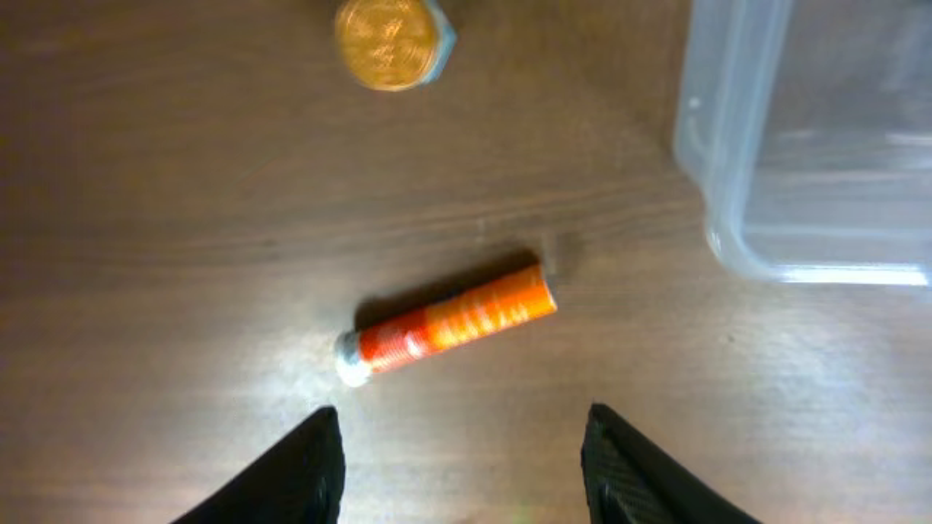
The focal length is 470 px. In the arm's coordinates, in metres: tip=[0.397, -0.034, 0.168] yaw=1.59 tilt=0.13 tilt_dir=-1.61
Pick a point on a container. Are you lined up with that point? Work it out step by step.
Container: pixel (804, 144)
Where the gripper would land: (512, 177)
Offset right in the picture: about 0.145 m
Offset up in the picture: about 0.026 m
Picture right, in the arm's axes = (cos(yaw), sin(yaw)) = (cos(1.59), sin(1.59)) = (-0.019, 1.000)
Picture up, in the arm's axes = (-sin(yaw), cos(yaw)) = (-1.000, -0.019)
Move = offset right * picture right + offset up * picture up = 0.145 * (-0.019, 1.000) + 0.026 * (-1.000, -0.019) = (-0.029, 0.145) m
Goal = tip + move = (0.397, -0.034) + (-0.029, 0.145) = (0.368, 0.111) m
Length of the move = sqrt((-0.029)^2 + 0.145^2) = 0.148 m
Lined up (within 0.02 m)? 0.148 >= 0.02, so no
